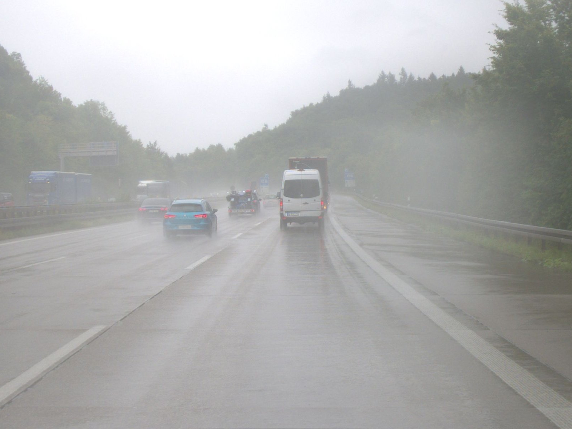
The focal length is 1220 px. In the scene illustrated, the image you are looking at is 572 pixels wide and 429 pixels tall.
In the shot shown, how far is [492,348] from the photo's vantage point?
11841mm

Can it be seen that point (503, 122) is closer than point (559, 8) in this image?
No

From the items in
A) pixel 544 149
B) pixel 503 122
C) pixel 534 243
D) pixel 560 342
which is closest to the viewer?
pixel 560 342

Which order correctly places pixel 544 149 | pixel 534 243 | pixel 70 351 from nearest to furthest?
pixel 70 351
pixel 534 243
pixel 544 149

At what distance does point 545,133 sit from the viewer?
50.0m

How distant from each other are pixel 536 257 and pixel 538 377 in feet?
61.8

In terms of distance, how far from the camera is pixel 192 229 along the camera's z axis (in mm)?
42535

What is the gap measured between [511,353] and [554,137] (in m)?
36.6

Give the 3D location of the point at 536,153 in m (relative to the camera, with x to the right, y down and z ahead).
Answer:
(10.41, -2.52, 50.91)

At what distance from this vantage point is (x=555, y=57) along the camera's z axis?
47472mm

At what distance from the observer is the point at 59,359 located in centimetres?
1086

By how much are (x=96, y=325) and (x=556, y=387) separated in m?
5.97

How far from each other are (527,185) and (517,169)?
12.7 feet

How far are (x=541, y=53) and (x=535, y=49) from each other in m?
0.28

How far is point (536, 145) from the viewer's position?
50411mm

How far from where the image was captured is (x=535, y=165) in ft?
179

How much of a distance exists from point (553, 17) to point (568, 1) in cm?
104

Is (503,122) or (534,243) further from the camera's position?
(503,122)

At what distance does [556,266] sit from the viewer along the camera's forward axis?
26069 mm

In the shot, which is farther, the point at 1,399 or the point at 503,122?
the point at 503,122

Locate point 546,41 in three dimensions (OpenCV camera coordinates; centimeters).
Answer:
(990, -652, 4655)

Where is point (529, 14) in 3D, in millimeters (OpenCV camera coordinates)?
(9689, -7927, 48851)

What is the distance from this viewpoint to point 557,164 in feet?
158
